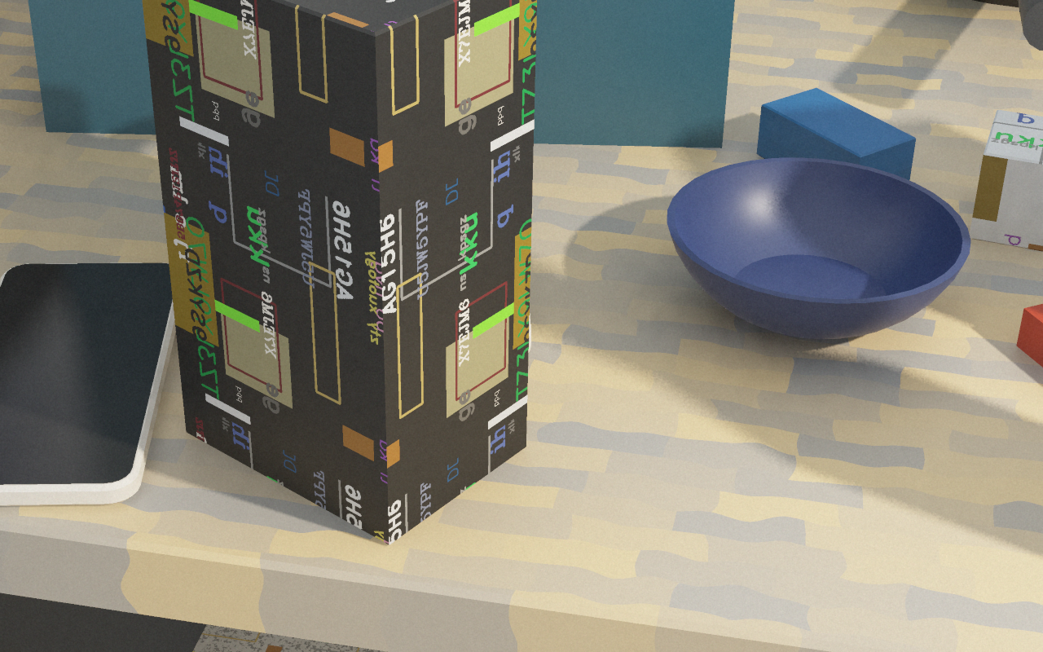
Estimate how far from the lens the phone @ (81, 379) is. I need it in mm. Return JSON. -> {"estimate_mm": 602}
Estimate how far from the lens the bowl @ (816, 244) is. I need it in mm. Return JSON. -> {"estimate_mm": 694}
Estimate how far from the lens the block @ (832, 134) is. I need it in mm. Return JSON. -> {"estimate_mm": 738}
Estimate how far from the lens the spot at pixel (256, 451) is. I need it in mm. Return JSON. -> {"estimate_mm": 567}
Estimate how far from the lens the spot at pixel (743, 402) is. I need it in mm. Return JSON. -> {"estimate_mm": 612}
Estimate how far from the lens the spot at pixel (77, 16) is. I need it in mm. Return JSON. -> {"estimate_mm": 753}
